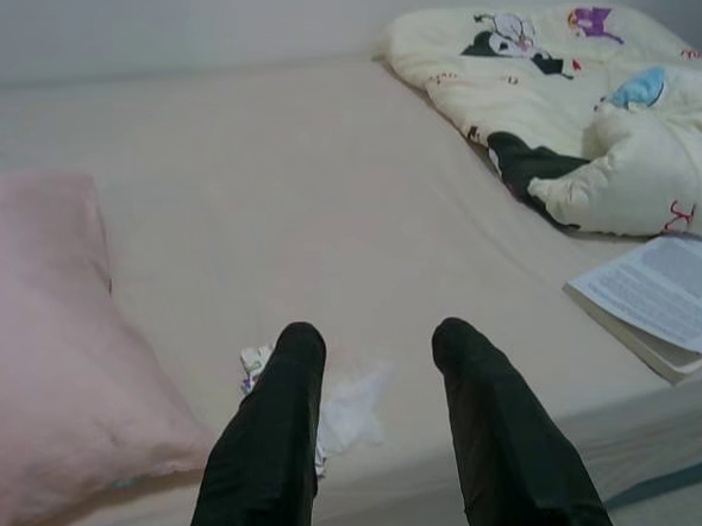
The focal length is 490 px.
Of the pair pixel (x=484, y=183) and pixel (x=386, y=268), the one farther out is pixel (x=484, y=183).
From where the picture was taken, pixel (x=287, y=108) is about 86.7cm away.
The direct distance between pixel (x=386, y=268) and pixel (x=369, y=33) works out to 66.8cm.
